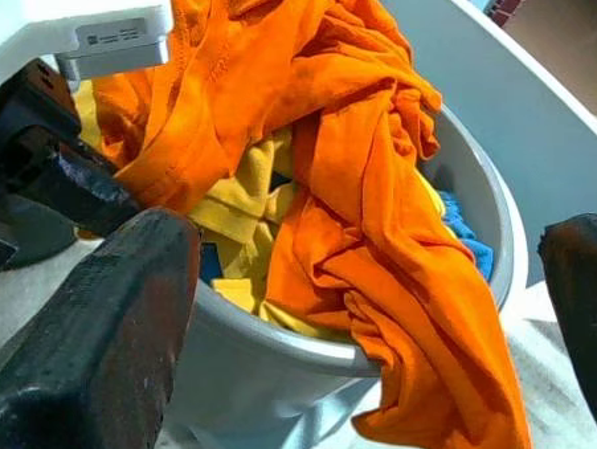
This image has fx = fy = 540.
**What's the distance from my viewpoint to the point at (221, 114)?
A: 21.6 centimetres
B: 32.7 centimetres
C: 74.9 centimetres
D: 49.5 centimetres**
B: 32.7 centimetres

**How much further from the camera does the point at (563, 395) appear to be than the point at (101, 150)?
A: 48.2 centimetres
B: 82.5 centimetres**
B: 82.5 centimetres

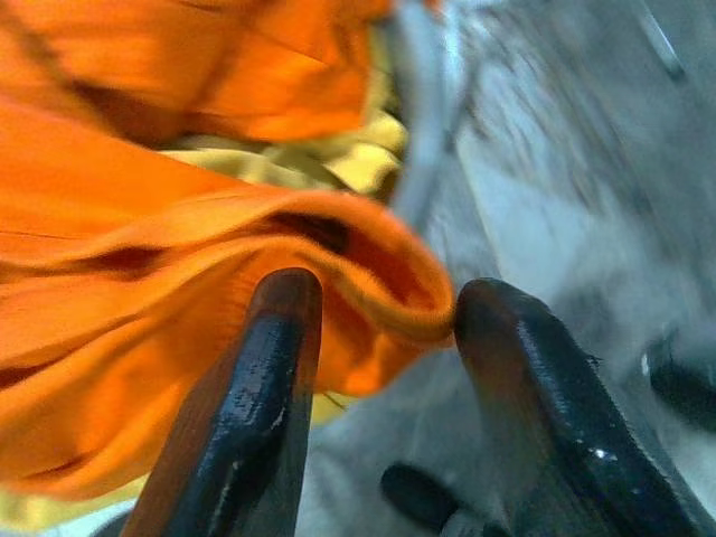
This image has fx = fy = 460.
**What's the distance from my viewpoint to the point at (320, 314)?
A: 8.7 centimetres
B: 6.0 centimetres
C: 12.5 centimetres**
A: 8.7 centimetres

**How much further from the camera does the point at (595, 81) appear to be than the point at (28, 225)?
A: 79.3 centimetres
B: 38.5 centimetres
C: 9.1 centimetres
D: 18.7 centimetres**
A: 79.3 centimetres

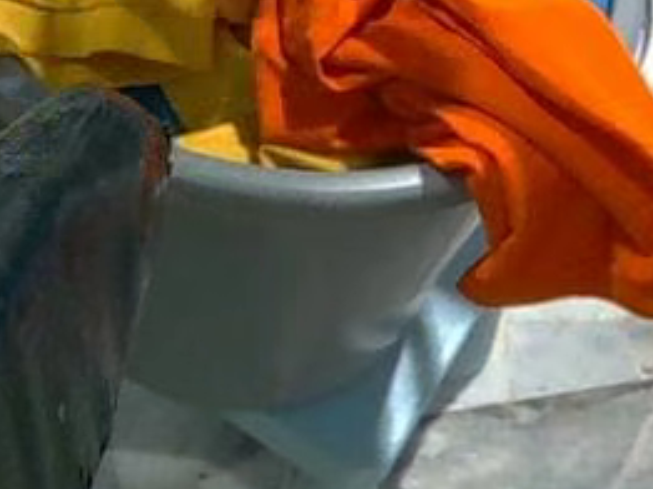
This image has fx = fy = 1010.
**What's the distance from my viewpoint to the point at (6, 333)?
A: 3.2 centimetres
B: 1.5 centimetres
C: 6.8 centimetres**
C: 6.8 centimetres

